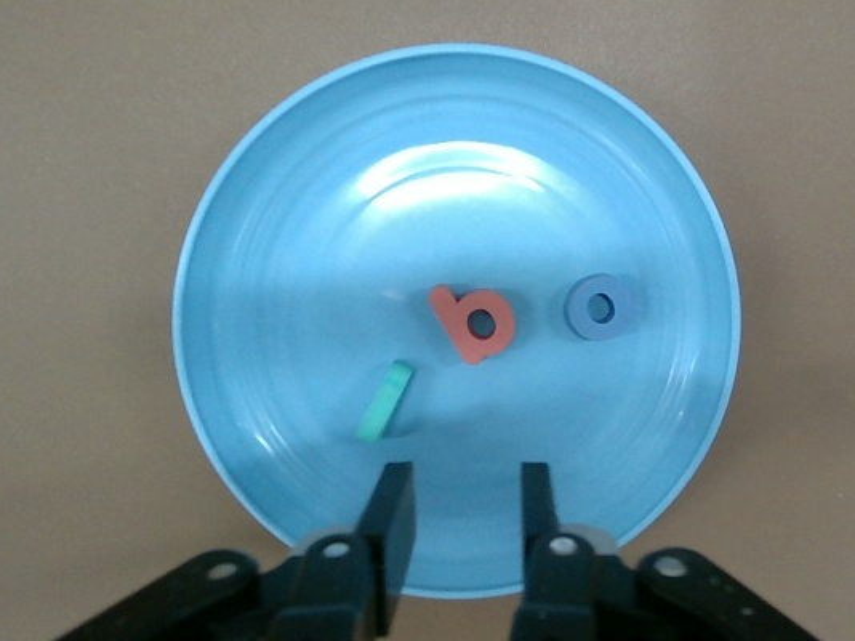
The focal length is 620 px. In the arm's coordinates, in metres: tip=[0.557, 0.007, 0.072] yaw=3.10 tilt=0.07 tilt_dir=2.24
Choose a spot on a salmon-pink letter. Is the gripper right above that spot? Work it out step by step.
Salmon-pink letter: at (469, 324)
Where the gripper would land: (468, 399)
Gap right in the picture ~ 0.002 m
Gap up in the picture ~ 0.029 m
Picture right, in the arm's axes = (cos(yaw), sin(yaw)) = (cos(3.10), sin(3.10)) = (-0.999, 0.042)
Picture up, in the arm's axes = (-sin(yaw), cos(yaw)) = (-0.042, -0.999)
Move = gap right * picture right + gap up * picture up = 0.002 * (-0.999, 0.042) + 0.029 * (-0.042, -0.999) = (-0.003, -0.029) m
Target = tip + move = (0.557, 0.007) + (-0.003, -0.029) = (0.554, -0.022) m
Length of the move = sqrt((-0.003)**2 + (-0.029)**2) = 0.029 m
Lined up (within 0.02 m)? 0.029 >= 0.02, so no
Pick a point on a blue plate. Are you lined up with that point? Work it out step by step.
Blue plate: at (277, 258)
Where the gripper would land: (468, 399)
Gap right in the picture ~ -0.067 m
Gap up in the picture ~ 0.056 m
Picture right, in the arm's axes = (cos(yaw), sin(yaw)) = (cos(3.10), sin(3.10)) = (-0.999, 0.042)
Picture up, in the arm's axes = (-sin(yaw), cos(yaw)) = (-0.042, -0.999)
Move = gap right * picture right + gap up * picture up = -0.067 * (-0.999, 0.042) + 0.056 * (-0.042, -0.999) = (0.065, -0.059) m
Target = tip + move = (0.557, 0.007) + (0.065, -0.059) = (0.622, -0.052) m
Length of the move = sqrt(0.065**2 + (-0.059)**2) = 0.088 m
Lined up (within 0.02 m)? 0.088 >= 0.02, so no
